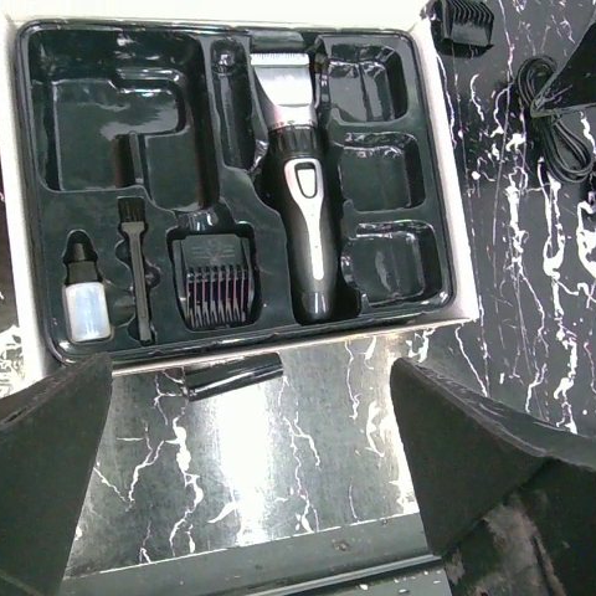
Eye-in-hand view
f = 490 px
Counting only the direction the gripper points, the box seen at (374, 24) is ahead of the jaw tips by 26.9 centimeters.
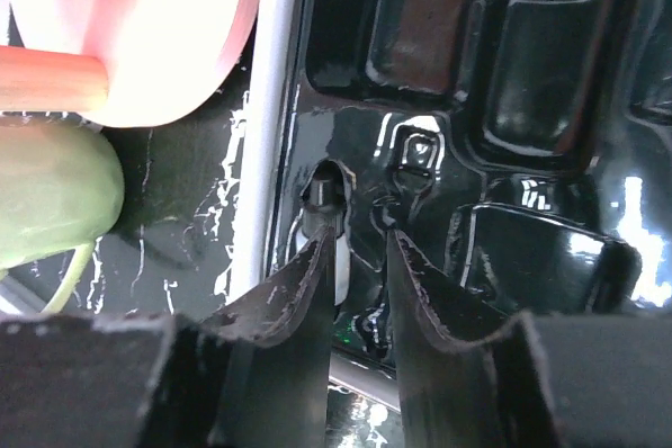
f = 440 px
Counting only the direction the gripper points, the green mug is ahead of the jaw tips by 8.3 centimeters.
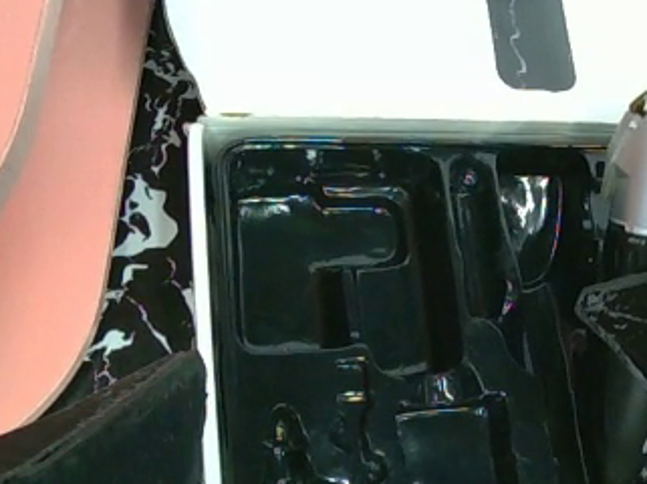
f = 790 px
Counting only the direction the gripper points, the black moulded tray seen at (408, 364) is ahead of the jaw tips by 13.0 centimeters.
